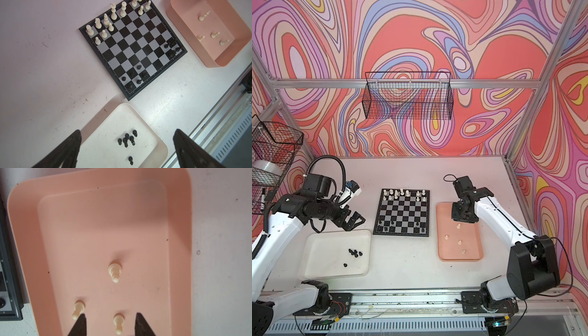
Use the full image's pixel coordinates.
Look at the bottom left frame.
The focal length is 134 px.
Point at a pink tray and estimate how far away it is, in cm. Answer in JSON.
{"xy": [180, 229], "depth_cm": 15.0}
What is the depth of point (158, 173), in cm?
15.0
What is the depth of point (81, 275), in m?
0.191
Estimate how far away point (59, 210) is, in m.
0.176
